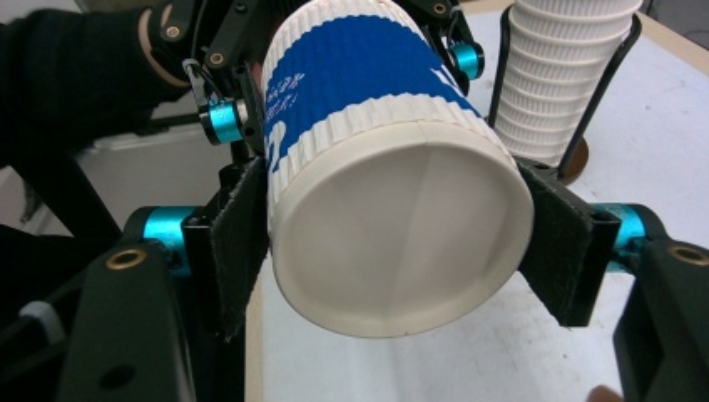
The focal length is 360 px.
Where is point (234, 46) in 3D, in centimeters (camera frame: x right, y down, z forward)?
(-4.7, -6.0, 14.1)

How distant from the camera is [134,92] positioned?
0.295 metres

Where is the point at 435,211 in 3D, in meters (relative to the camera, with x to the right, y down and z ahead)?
(0.018, 0.003, 0.081)

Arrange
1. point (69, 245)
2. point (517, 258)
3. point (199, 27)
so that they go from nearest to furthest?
point (517, 258)
point (199, 27)
point (69, 245)

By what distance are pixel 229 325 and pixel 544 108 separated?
0.911 ft

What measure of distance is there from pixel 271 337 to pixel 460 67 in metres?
0.215

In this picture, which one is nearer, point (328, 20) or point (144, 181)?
point (328, 20)

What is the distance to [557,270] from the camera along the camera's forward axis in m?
0.083

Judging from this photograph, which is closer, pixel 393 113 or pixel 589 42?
pixel 393 113

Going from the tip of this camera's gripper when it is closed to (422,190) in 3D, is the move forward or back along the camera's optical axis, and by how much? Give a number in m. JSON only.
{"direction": "back", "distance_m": 0.035}

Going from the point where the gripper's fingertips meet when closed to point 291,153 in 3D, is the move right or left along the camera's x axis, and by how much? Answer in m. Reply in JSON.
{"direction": "left", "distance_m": 0.023}

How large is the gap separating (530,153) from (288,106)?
0.274 meters

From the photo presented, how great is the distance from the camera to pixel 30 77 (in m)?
0.292

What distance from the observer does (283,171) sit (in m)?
0.080

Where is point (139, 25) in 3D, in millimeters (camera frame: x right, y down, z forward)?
(-157, -127, 262)

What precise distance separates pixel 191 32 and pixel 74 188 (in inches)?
16.31

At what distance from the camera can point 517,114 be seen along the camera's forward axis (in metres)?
0.290

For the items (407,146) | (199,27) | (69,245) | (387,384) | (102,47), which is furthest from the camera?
(69,245)

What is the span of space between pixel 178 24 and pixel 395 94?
0.111 meters

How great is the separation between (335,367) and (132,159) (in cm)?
160.1

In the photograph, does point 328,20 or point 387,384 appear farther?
point 387,384

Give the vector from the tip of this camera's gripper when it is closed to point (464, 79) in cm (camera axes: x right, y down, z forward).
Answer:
(3.8, -5.8, 4.2)

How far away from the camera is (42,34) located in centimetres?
28.1

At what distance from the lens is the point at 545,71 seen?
0.255 metres

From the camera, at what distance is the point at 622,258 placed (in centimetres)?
7.9

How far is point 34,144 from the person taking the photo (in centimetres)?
35.1

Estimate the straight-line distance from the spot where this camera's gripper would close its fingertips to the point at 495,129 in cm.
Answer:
24.1
